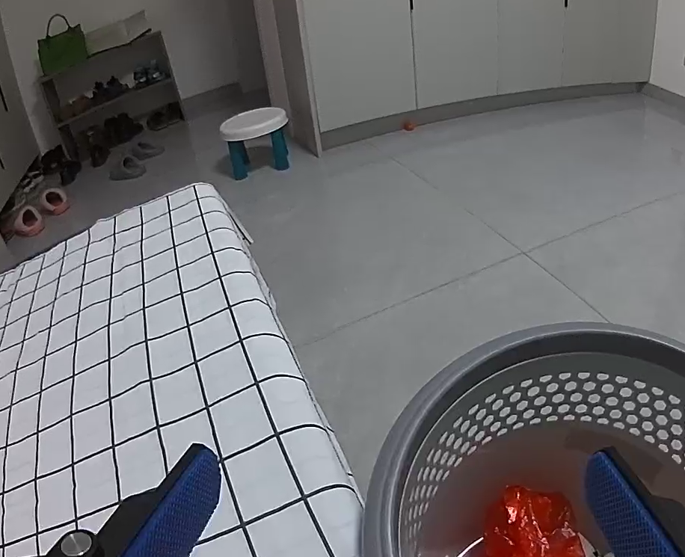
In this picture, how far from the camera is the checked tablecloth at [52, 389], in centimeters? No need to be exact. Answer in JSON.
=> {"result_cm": 33}
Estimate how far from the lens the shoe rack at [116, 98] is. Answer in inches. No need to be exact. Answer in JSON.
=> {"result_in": 93}
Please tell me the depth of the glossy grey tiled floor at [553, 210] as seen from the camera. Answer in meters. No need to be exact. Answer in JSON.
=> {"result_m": 1.23}
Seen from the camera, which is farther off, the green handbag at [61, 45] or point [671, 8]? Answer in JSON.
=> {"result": "green handbag at [61, 45]"}
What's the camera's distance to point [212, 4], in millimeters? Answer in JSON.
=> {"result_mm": 2482}
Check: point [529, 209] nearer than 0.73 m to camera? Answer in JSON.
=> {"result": false}
